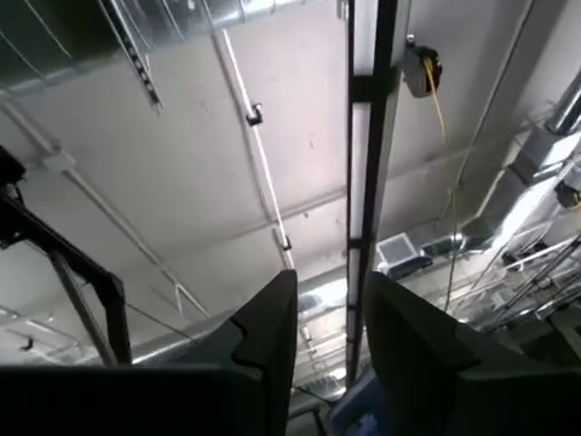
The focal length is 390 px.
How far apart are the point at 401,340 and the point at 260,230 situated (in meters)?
2.912

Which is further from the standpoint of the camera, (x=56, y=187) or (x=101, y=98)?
(x=56, y=187)

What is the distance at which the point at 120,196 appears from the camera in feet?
7.285

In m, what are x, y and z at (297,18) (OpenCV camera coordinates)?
(0.030, -0.900, 1.770)

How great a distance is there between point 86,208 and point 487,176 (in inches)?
135.00

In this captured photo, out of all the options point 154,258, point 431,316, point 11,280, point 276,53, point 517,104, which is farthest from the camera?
point 517,104

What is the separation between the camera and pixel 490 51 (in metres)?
2.513

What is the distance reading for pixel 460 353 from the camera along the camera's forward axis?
0.062 metres

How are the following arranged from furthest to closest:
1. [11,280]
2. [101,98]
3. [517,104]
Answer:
[517,104], [11,280], [101,98]

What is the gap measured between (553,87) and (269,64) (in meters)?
2.356

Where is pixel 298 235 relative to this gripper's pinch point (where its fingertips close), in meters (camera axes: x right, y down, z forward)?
(0.053, 0.124, 3.083)

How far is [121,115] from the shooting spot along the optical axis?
1.836 metres

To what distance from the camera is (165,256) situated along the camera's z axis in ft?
9.147

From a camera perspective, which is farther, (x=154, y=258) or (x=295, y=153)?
(x=154, y=258)

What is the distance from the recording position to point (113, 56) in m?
1.355

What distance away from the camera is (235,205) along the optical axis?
2642 millimetres

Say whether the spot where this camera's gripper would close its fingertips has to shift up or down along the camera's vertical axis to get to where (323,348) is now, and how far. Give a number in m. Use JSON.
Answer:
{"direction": "down", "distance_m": 1.641}

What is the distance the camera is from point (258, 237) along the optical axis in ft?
9.983

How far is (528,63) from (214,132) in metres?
2.206

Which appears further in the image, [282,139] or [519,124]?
[519,124]

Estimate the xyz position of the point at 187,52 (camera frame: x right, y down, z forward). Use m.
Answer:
(-0.454, -0.725, 1.722)

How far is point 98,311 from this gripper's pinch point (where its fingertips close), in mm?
854

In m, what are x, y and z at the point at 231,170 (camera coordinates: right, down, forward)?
(-0.353, -0.287, 2.369)

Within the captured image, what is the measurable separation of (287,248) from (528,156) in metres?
2.287

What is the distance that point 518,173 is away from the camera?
3.570 m

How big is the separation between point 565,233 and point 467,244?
4.658ft

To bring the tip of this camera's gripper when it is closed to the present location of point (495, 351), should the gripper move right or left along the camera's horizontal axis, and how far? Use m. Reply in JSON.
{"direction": "right", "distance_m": 0.022}
